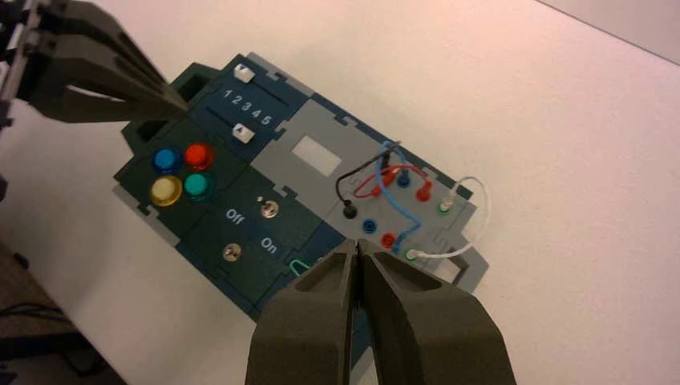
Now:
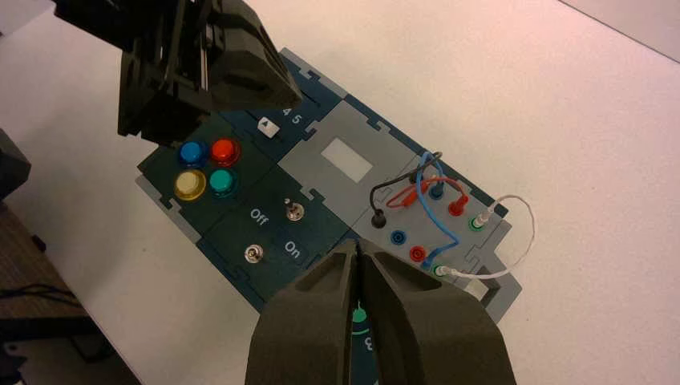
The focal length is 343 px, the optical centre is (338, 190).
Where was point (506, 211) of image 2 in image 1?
[470, 193]
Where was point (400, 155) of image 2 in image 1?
[367, 147]
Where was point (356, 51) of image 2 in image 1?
[324, 51]
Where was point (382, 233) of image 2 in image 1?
[355, 223]
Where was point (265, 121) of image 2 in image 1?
[239, 127]
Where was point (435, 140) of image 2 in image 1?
[401, 131]
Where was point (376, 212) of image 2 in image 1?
[345, 203]
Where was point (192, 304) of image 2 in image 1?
[178, 307]
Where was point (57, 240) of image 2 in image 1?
[39, 255]
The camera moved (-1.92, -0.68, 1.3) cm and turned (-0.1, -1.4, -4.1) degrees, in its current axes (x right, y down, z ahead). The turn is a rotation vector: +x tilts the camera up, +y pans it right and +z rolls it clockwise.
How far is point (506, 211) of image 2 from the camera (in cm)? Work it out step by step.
Same point in image 1: (470, 193)
Lens distortion: small
With the camera's turn undone = (470, 193) rotated by (0.1, 1.4, 4.1) degrees = (479, 202)
Disparity in x = 479 − 506 = -27 px
Pixels from centre = 479 − 338 = 141 px
Depth = (focal length × move right − pixels from centre × move ahead) / disparity = (343 × (-1.92) − 141 × 1.3) / (-27) = (-658.56 − 183.3) / (-27) = -841.86 / (-27) = 31.2 cm
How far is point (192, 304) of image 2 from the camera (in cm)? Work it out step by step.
Same point in image 1: (178, 307)
Lens distortion: small
With the camera's turn undone = (178, 307) rotated by (0.1, 1.4, 4.1) degrees = (180, 294)
Disparity in x = 180 − 192 = -12 px
Pixels from centre = 180 − 338 = -158 px
Depth = (focal length × move right − pixels from centre × move ahead) / disparity = (343 × (-1.92) − (-158) × 1.3) / (-12) = (-658.56 − (-205.4)) / (-12) = -453.16 / (-12) = 37.8 cm
